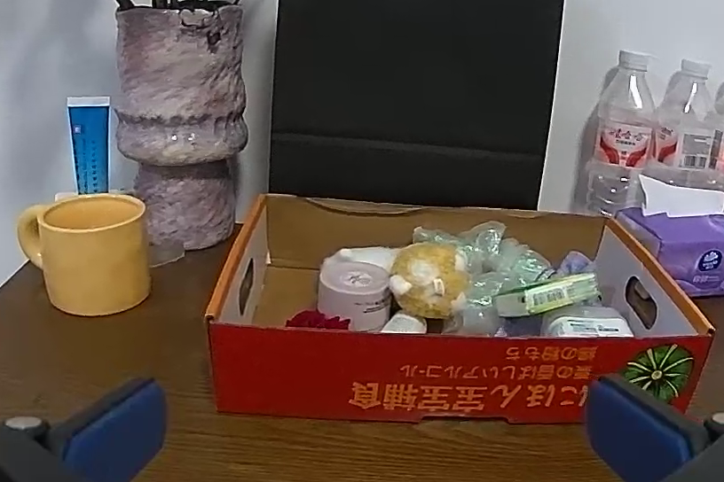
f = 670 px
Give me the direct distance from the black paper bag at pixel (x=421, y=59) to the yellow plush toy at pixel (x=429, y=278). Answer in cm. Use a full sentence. The distance from the black paper bag at pixel (x=421, y=59) to the yellow plush toy at pixel (x=429, y=278) is 21.1 centimetres.
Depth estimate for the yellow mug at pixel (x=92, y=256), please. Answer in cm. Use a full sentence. The distance from the camera to the yellow mug at pixel (x=92, y=256) is 49.1 centimetres.
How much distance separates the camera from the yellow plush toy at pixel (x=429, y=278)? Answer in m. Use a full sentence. The camera sees the yellow plush toy at pixel (x=429, y=278) at a depth of 0.471 metres.
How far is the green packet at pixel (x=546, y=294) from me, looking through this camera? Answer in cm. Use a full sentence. The z-distance from the camera to the green packet at pixel (x=546, y=294) is 46.1 centimetres.
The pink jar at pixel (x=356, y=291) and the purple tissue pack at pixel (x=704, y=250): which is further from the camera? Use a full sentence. From the camera's viewpoint, the farther of the pink jar at pixel (x=356, y=291) and the purple tissue pack at pixel (x=704, y=250) is the purple tissue pack.
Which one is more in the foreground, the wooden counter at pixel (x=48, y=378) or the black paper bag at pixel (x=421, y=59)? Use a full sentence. In the depth comparison of the wooden counter at pixel (x=48, y=378) and the black paper bag at pixel (x=421, y=59), the closer one is the wooden counter.
